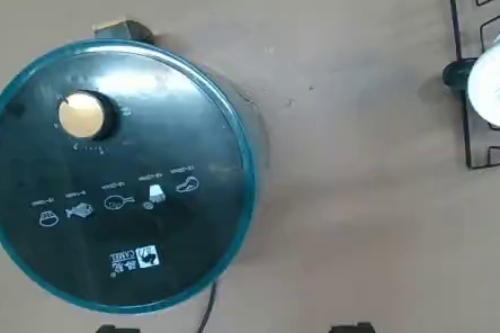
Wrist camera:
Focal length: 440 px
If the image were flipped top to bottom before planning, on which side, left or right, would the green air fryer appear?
Left.
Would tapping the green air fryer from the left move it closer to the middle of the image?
Yes.
